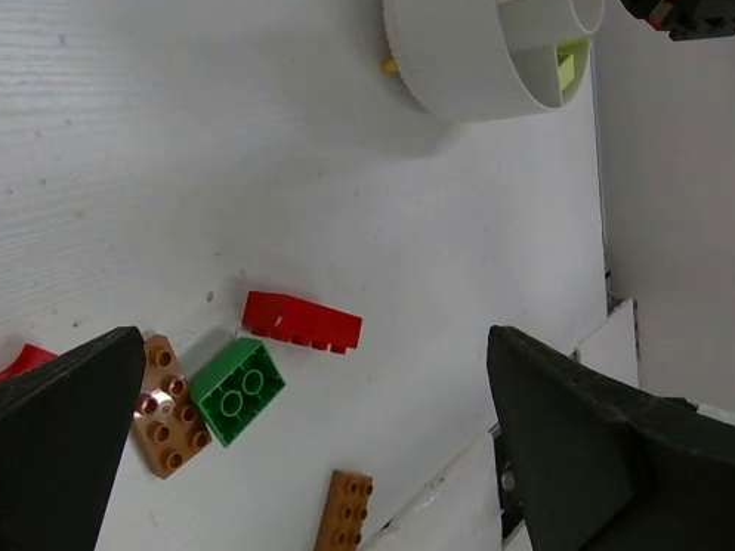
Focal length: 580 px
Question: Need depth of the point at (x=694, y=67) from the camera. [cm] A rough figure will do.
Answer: Around 70 cm.

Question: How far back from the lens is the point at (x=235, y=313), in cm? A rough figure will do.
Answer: Around 31 cm.

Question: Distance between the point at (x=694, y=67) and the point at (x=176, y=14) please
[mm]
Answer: Around 645 mm.

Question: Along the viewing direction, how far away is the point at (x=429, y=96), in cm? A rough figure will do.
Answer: Around 39 cm.

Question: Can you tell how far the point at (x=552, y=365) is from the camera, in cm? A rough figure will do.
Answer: Around 11 cm.

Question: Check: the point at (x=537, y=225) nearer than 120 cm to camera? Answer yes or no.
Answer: Yes.

